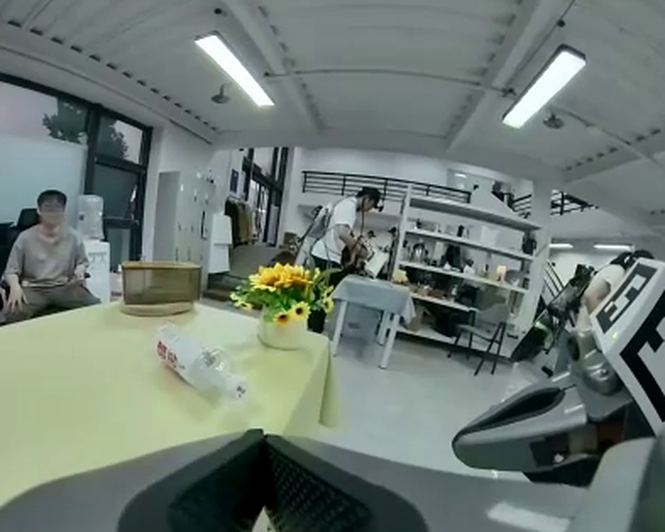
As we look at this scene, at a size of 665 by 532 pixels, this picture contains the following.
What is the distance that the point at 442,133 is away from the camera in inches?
142.50

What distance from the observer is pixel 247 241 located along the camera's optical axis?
5.255m

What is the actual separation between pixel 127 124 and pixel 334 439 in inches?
172.41

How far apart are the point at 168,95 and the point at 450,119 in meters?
3.708

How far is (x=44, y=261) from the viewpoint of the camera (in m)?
1.010

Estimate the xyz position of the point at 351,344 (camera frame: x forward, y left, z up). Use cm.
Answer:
(288.2, -23.5, -88.6)

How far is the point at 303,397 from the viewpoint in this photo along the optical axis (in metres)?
0.356

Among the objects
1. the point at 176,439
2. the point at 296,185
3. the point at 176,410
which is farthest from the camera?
the point at 296,185

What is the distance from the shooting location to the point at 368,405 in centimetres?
167.4

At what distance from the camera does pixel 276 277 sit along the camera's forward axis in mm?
515

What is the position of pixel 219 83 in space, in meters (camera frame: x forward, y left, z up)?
(2.711, 1.242, 2.343)

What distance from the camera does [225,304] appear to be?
141.29 inches

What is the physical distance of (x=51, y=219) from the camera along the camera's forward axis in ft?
3.395

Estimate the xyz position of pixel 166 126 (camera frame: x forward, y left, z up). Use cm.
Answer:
(304.3, 224.0, 215.9)

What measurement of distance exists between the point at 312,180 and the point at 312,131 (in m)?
2.323

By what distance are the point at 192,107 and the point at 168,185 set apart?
52.24 inches

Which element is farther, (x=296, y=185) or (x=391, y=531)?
(x=296, y=185)

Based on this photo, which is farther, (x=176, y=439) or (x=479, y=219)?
(x=479, y=219)

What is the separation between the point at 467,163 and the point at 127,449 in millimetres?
4466

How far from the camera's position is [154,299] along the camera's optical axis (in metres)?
0.538

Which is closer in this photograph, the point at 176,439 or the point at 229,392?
the point at 176,439

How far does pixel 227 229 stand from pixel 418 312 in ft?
10.974

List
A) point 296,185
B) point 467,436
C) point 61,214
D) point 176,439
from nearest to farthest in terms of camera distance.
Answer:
point 467,436 → point 176,439 → point 61,214 → point 296,185
